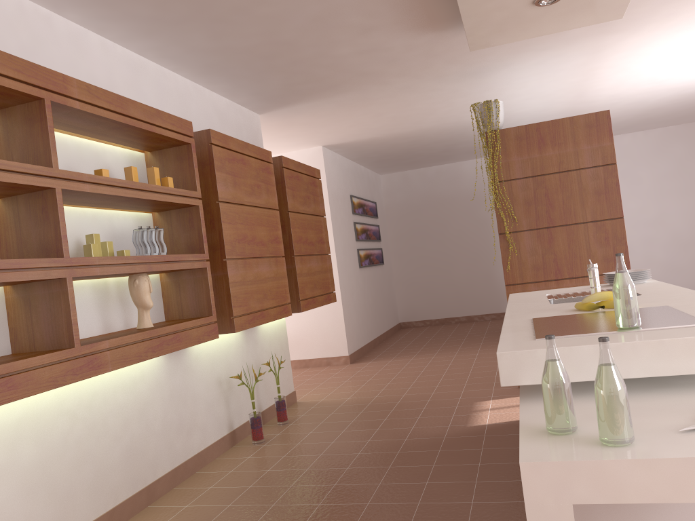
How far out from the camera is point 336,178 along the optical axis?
7.26 meters

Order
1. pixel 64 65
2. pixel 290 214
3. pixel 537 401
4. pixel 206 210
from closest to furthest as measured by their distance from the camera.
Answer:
pixel 537 401 → pixel 64 65 → pixel 206 210 → pixel 290 214

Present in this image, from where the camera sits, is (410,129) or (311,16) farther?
(410,129)

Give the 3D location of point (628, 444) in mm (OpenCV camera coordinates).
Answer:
(595, 391, 1277)

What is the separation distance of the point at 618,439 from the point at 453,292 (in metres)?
8.24

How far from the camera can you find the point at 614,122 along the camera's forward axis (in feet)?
25.2

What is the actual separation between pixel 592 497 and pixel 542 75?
454 centimetres

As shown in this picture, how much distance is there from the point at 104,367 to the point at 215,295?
117 cm

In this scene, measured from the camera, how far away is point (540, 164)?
4.56 meters

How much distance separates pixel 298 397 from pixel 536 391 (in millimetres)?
3743

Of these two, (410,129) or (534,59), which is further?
(410,129)

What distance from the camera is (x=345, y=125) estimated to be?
601 centimetres

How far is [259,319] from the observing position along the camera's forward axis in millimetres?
3826

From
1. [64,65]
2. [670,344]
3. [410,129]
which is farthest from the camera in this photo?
[410,129]

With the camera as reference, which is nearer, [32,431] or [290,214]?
[32,431]

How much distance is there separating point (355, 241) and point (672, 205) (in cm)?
464

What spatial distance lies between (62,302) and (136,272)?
0.44m

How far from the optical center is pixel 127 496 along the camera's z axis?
2979 millimetres

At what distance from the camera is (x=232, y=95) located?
4557 millimetres

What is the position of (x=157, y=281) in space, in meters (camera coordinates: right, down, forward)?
(-1.05, 0.12, 3.33)

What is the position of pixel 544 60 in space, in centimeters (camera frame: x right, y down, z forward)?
(154, -156, 469)

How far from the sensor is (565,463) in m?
1.24

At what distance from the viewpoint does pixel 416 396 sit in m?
4.81
